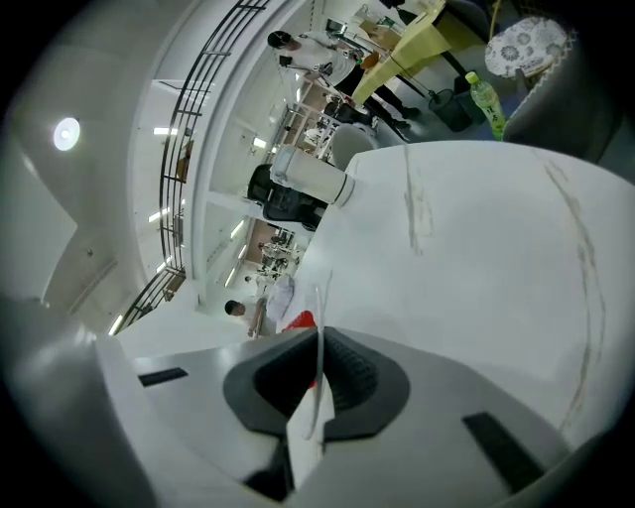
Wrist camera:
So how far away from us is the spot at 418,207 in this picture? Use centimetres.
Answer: The depth is 14.3 centimetres.
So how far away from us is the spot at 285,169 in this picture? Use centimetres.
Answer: The depth is 27.3 centimetres.
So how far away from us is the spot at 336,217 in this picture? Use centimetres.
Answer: The depth is 36.5 centimetres.
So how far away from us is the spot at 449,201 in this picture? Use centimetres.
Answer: The depth is 10.8 centimetres.
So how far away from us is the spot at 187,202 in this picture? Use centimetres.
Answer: The depth is 234.8 centimetres.
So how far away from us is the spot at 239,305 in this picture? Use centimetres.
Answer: The depth is 172.5 centimetres.
